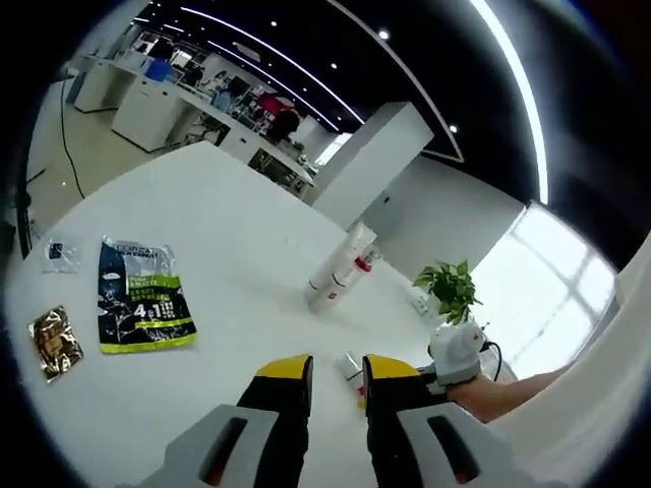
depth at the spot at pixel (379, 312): 0.7 m
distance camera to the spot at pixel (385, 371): 0.1 m
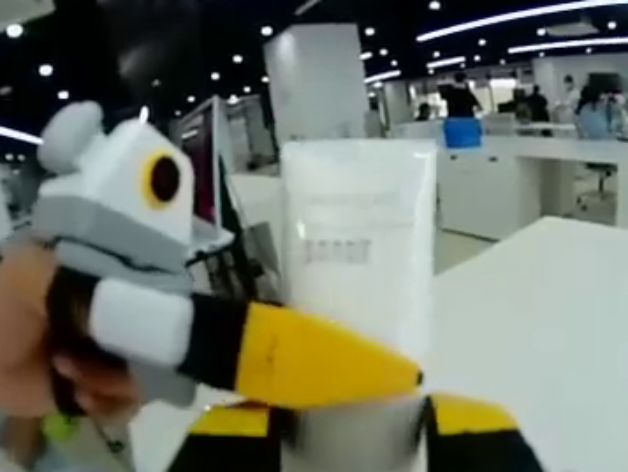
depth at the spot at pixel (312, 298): 0.1 m
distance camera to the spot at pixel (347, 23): 4.5 m
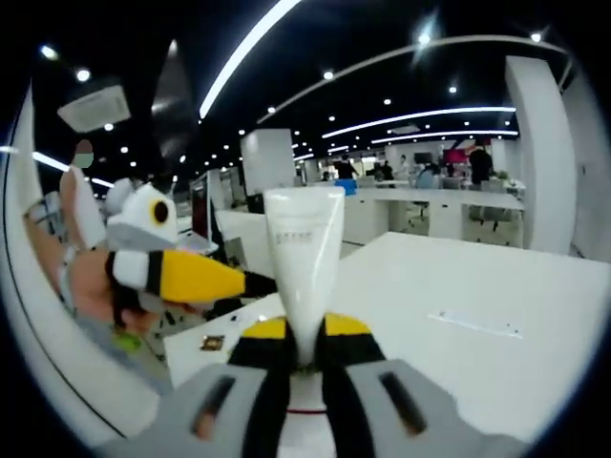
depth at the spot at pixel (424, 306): 0.4 m
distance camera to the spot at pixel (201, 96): 2.4 m
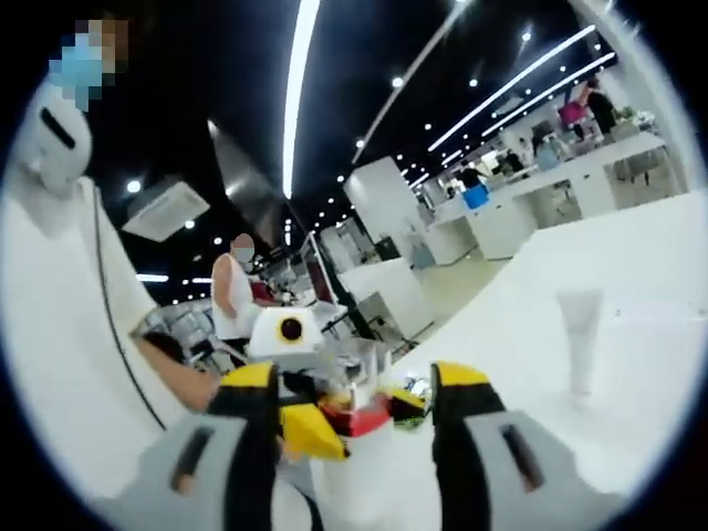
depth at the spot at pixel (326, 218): 5.6 m
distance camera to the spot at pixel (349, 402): 0.1 m
